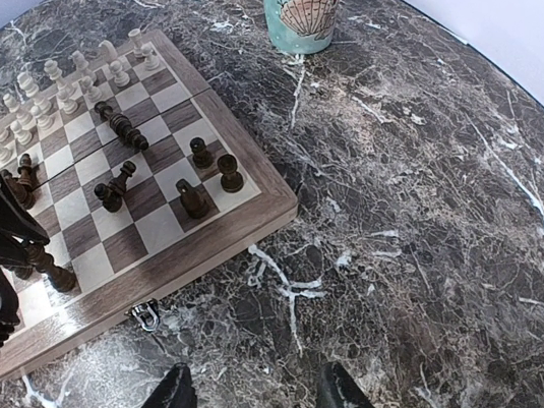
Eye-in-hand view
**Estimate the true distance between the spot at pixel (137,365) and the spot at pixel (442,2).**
21.9 inches

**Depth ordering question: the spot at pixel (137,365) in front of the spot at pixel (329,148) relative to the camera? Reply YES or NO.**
YES

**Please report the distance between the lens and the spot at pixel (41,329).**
8.4 inches

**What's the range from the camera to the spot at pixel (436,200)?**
11.0 inches

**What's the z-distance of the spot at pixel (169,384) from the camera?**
3.0 inches

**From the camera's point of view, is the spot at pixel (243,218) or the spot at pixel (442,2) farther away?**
the spot at pixel (442,2)

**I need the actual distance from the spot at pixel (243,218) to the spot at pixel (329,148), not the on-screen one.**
4.3 inches

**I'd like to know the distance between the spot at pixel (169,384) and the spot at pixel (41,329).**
8.2 inches

